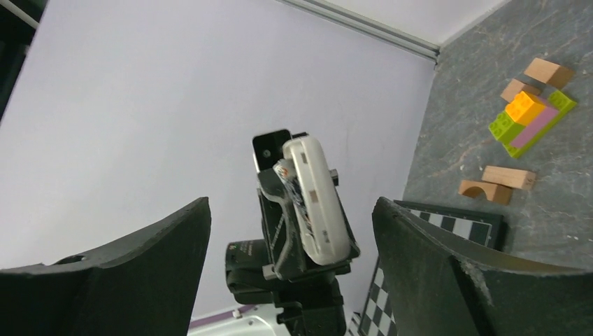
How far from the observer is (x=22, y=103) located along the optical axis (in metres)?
0.678

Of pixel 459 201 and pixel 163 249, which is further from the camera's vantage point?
pixel 459 201

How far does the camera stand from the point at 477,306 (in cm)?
6.5

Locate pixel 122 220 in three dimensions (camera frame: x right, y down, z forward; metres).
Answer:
(-0.402, 0.119, 0.702)

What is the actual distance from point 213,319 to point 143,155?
1.559ft

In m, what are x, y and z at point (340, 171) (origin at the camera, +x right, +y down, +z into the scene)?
(0.116, 0.007, 0.779)

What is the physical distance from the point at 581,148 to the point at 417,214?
0.286m

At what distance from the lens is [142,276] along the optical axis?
0.269 feet

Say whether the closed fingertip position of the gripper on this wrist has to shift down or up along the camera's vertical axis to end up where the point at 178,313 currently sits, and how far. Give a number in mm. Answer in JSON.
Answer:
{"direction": "down", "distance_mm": 35}

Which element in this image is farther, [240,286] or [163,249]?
[240,286]

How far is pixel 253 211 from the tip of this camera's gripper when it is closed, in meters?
0.610

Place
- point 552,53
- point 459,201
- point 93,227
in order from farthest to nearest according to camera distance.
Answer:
point 93,227, point 459,201, point 552,53

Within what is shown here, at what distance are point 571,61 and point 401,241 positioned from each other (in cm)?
46.1

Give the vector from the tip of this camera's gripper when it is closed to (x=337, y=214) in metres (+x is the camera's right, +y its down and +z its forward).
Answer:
(0.018, 0.001, -0.031)

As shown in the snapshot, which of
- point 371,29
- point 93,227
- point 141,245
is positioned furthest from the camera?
point 371,29

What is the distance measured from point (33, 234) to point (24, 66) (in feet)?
1.244

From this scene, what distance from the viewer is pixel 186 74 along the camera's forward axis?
0.733 meters

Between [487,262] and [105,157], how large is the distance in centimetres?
79.7

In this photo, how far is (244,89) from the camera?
751 mm

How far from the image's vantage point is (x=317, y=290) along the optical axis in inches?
13.35

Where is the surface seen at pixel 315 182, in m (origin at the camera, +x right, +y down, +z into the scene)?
(0.008, 0.005, 0.120)

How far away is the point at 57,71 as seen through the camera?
692 mm

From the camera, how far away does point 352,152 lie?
78.5cm

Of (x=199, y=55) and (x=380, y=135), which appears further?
(x=380, y=135)

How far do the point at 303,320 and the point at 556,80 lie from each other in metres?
0.438

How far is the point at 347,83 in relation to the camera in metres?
0.790

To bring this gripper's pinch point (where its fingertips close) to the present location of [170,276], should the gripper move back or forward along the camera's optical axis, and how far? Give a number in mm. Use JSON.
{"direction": "back", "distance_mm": 50}
